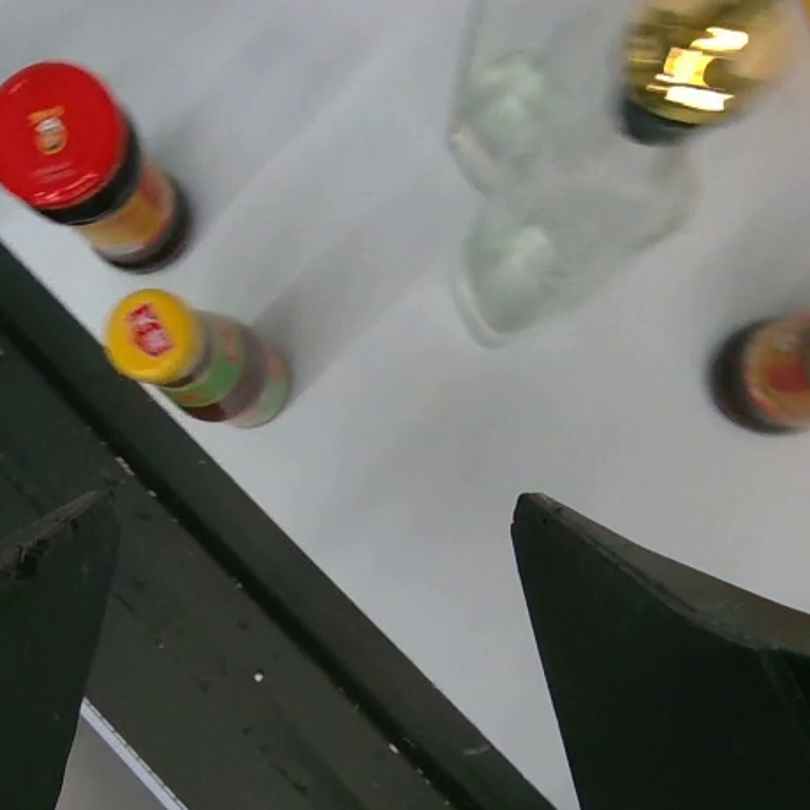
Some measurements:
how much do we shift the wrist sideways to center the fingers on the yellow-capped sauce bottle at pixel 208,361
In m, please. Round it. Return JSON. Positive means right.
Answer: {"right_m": -0.04}
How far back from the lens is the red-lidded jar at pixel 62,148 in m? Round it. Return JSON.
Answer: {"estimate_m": 0.30}
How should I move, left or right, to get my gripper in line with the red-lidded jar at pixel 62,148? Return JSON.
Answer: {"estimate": "left"}
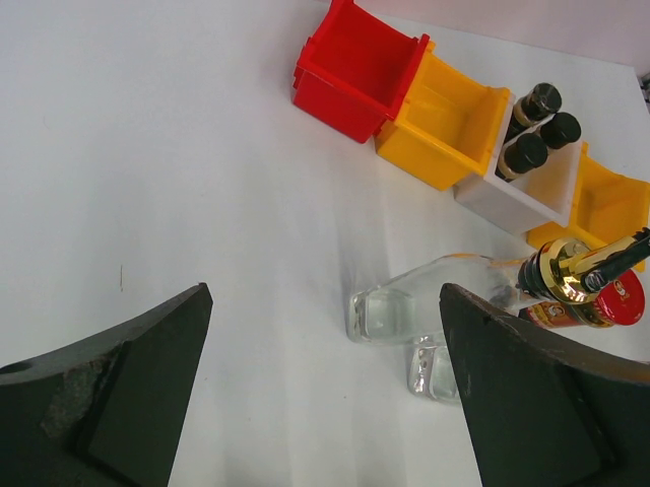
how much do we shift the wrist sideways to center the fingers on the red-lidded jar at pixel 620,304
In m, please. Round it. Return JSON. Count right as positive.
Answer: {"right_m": 0.28}
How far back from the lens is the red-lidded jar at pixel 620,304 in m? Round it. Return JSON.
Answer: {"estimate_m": 0.37}
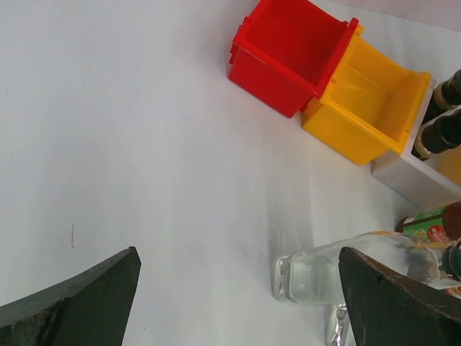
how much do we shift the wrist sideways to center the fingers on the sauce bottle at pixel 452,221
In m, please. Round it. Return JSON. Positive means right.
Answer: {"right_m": 0.25}
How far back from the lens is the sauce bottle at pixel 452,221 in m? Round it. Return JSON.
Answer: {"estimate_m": 0.40}
